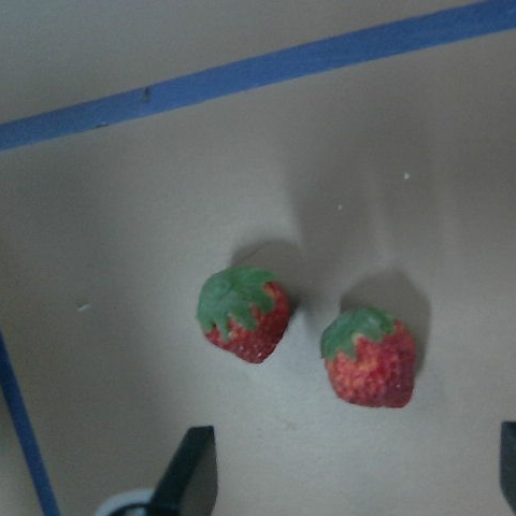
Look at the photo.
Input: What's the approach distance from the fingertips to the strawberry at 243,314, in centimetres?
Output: 1 cm
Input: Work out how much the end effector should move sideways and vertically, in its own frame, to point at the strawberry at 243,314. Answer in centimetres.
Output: left 4 cm and up 4 cm
